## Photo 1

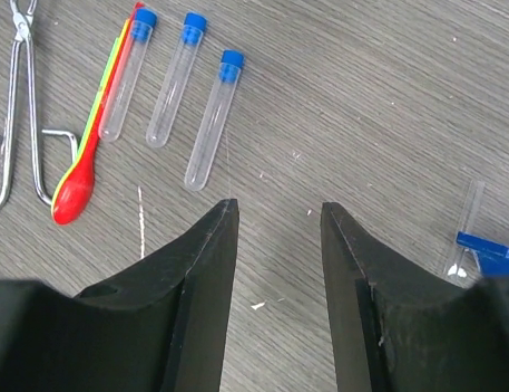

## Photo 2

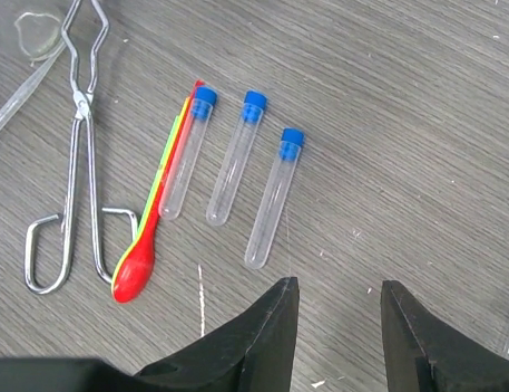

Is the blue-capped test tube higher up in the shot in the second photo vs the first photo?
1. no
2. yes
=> 1. no
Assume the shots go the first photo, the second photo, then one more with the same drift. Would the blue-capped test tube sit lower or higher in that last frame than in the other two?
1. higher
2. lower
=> 2. lower
